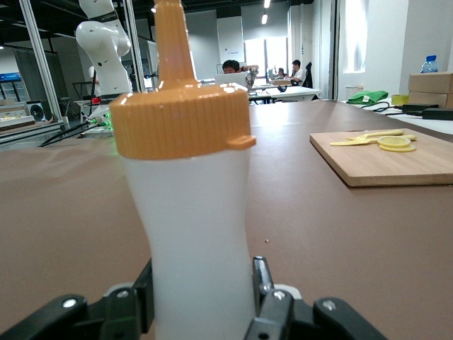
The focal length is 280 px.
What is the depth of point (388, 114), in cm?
97.0
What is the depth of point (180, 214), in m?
0.090
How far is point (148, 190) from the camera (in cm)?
8.9
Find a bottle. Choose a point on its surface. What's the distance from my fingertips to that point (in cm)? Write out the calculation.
Where the fingertips would meet: at (210, 271), depth ≈ 16.4 cm
Bottle: at (185, 141), depth ≈ 8.0 cm
Ahead = object depth - fingertip depth = 8.0 - 16.4 = -8.4 cm
Right of the fingertips ≈ -0.2 cm
Down from the fingertips ≈ -6.8 cm
Straight-line distance = sqrt(ahead^2 + right^2 + down^2) = sqrt((-8.4)^2 + (-0.2)^2 + (-6.8)^2) = 10.8 cm
